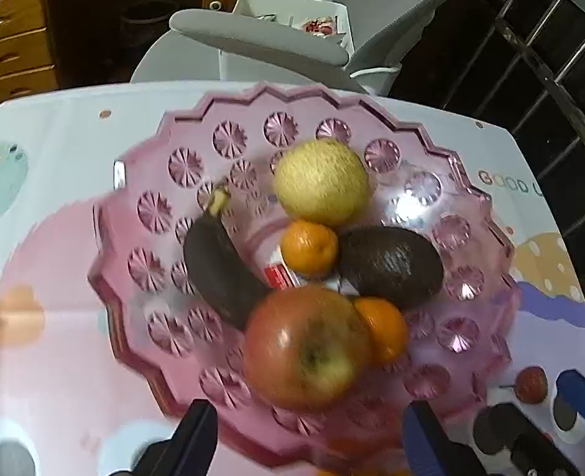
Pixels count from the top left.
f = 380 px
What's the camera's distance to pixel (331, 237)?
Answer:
Its depth is about 10.2 in.
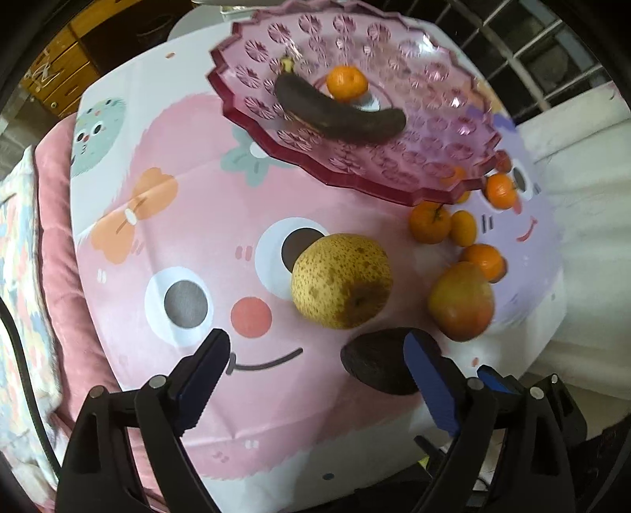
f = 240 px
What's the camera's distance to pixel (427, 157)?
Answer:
Its depth is about 7.5 in.
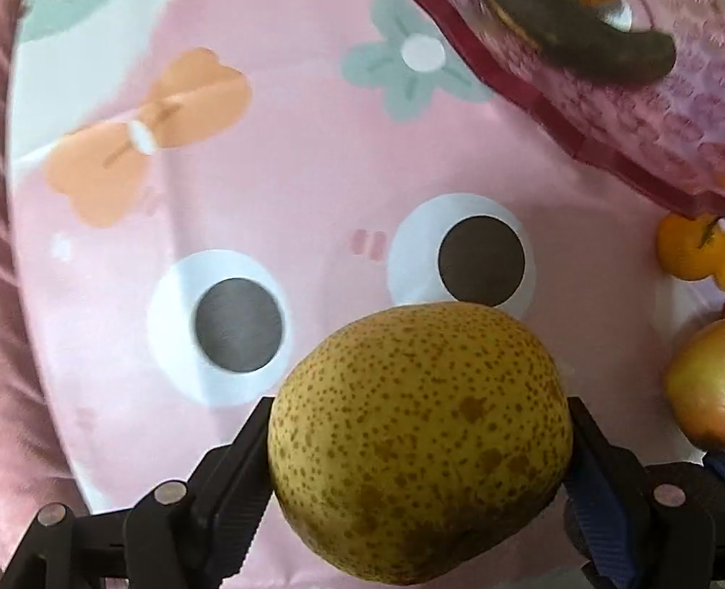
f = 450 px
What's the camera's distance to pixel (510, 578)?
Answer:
Its depth is about 7.9 in.
